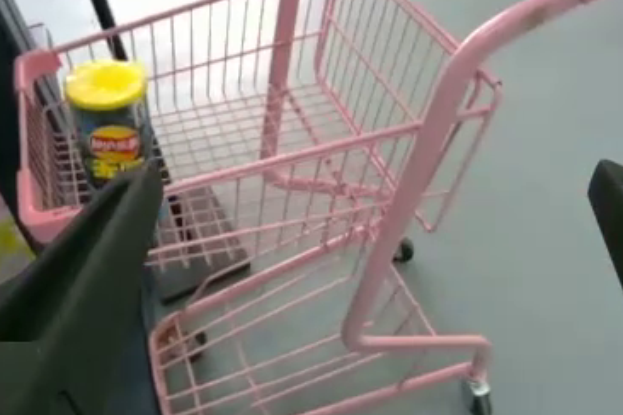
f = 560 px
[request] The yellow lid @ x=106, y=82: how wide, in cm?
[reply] 6.6 cm
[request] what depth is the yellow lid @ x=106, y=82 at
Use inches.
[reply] 19.2 in
